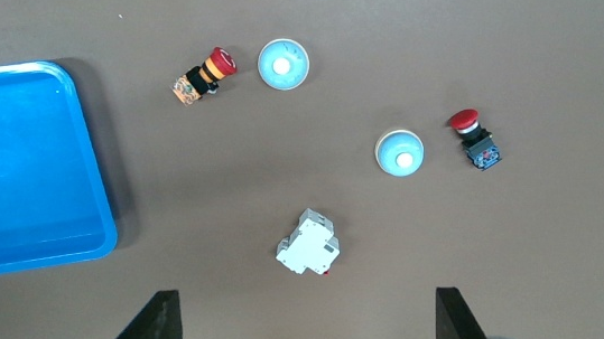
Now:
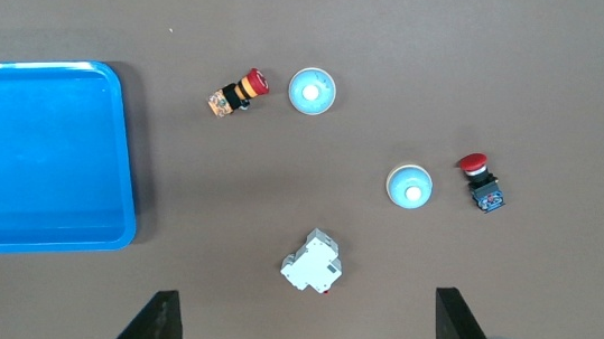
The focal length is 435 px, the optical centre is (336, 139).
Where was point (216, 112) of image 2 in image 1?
[183, 100]
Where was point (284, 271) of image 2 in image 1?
[279, 257]
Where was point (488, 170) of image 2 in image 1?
[480, 126]
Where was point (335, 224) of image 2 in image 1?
[327, 201]
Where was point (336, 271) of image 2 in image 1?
[334, 250]
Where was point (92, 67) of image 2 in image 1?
[40, 68]
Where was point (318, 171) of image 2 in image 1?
[302, 149]
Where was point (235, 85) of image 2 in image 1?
[200, 68]
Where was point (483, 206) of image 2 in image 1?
[479, 164]
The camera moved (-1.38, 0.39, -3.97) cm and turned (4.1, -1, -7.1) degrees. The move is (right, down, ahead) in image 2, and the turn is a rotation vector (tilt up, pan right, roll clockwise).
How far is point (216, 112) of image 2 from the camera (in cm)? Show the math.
In image 1: (183, 100)
Lens distortion: small
Corrected for the turn = (183, 100) rotated by (-4.1, 1, 7.1) degrees = (196, 113)
Parallax in x = 196 - 216 = -20 px
Pixels from centre = 196 - 336 = -140 px
Depth = (focal length * move right - pixels from centre * move ahead) / parallax = (435 * (-1.38) - (-140) * (-3.97)) / (-20) = (-600.3 - 555.8) / (-20) = -1156.1 / (-20) = 57.8 cm
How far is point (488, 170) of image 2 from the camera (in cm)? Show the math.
In image 1: (480, 126)
Lens distortion: small
Corrected for the turn = (480, 126) rotated by (-4.1, 1, 7.1) degrees = (487, 176)
Parallax in y = 176 - 170 = 6 px, too small to triangulate
Depth ≈ 59.9 cm
